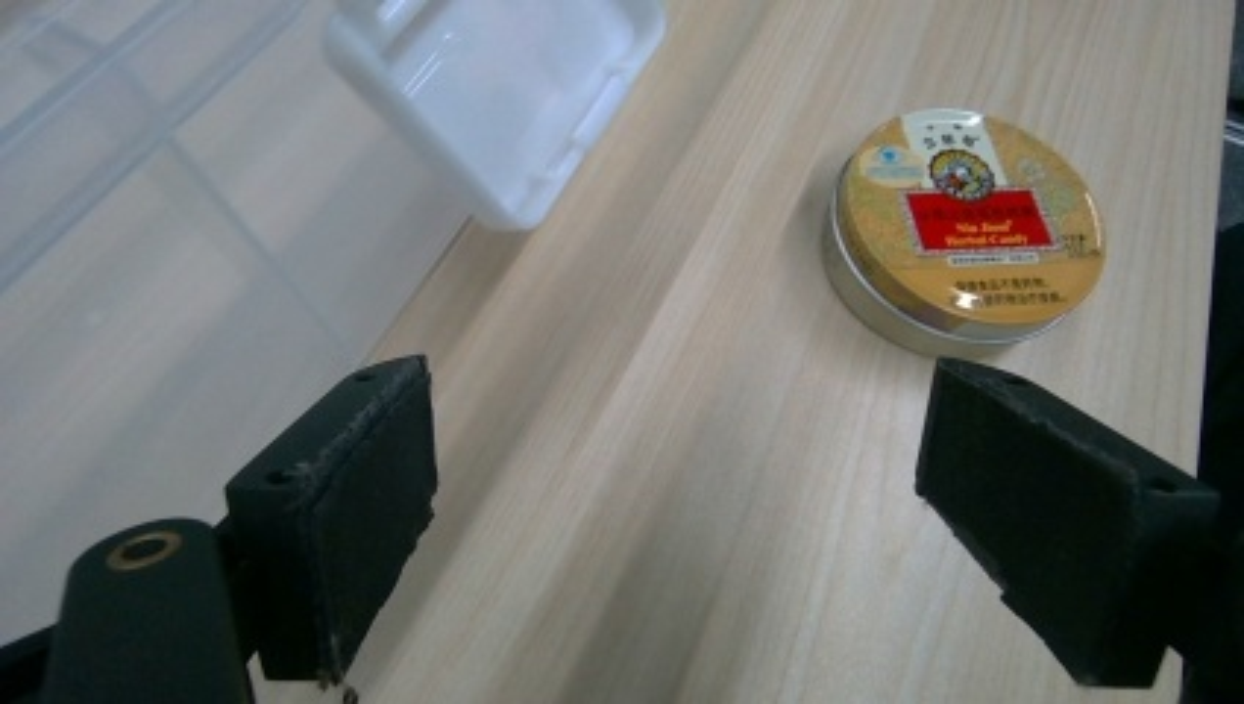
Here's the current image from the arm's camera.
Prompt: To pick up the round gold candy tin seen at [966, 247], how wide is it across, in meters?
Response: It's about 0.069 meters across.

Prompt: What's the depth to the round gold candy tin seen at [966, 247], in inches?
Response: It's about 6.5 inches away.

